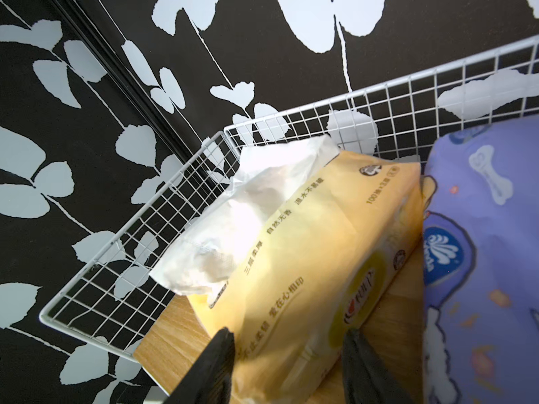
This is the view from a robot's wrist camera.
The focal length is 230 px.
**can u tell if the lavender pack located at <525, 245> is left or right of gripper
Return JSON.**
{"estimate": "right"}

**I need to know whether the pale yellow tissue pack located at <307, 252> is less than 0.049 m from the hand's fingertips. Return JSON.**
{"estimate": true}

**From this vantage point, how far off is the lavender pack located at <525, 245>, in m? Return JSON.**
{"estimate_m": 0.071}

**Teleop check: in the wrist view, should I jog up or down to line up with the lavender pack located at <525, 245>, and how far, in m? Return JSON. Use signs: + is down.**
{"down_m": -0.046}

